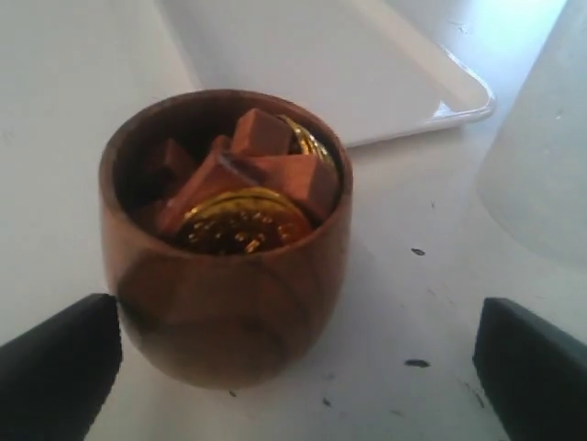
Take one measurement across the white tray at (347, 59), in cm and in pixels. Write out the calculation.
True size ≈ 19.0 cm
Opposite edges: (190, 73), (472, 73)
Apparent size = 472 − 190 = 282 px
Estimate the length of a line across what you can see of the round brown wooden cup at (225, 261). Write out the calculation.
True size ≈ 8.8 cm
Opposite edges: (225, 90), (225, 387)
Apparent size = 387 − 90 = 297 px
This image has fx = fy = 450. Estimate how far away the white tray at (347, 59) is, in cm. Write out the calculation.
Depth = focal length × true size ÷ apparent size = 450 × 19.0 ÷ 282 = 30.3 cm
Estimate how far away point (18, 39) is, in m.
0.29
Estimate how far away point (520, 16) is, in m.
0.42
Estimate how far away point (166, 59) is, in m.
0.30
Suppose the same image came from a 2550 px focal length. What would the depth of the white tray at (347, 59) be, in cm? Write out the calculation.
Depth = focal length × true size ÷ apparent size = 2550 × 19.0 ÷ 282 = 171.8 cm
